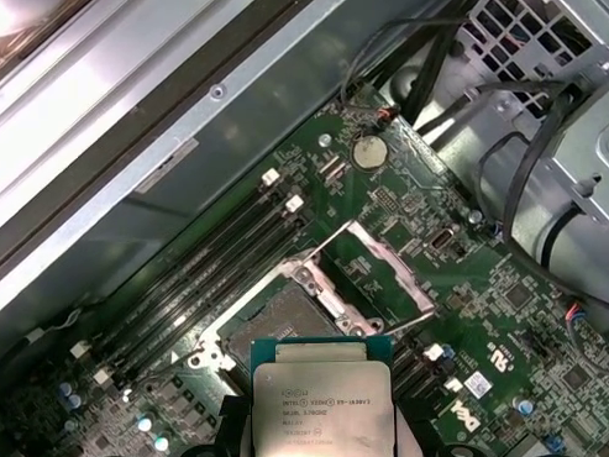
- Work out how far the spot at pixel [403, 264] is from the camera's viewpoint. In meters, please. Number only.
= 0.292
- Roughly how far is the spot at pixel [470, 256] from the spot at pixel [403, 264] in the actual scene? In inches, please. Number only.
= 1.6
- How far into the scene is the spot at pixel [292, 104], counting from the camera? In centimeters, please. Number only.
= 24.6
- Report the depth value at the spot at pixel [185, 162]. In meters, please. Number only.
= 0.201
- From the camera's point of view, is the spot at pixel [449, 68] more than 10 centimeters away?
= Yes
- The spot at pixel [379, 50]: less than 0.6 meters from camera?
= Yes
